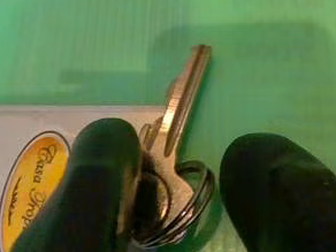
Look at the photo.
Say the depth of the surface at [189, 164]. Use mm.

Close to 110 mm.

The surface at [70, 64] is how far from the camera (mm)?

Estimated at 142 mm.

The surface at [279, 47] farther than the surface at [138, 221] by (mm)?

Around 24 mm, I think.

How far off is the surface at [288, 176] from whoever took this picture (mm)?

I'd say 77 mm.

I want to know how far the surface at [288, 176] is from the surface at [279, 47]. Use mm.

About 58 mm apart.

